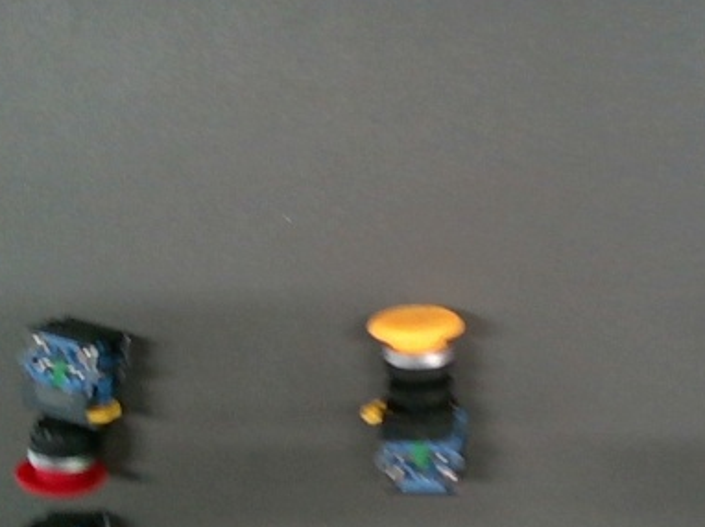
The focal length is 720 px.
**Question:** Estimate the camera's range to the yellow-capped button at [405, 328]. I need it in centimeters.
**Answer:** 30.0 cm

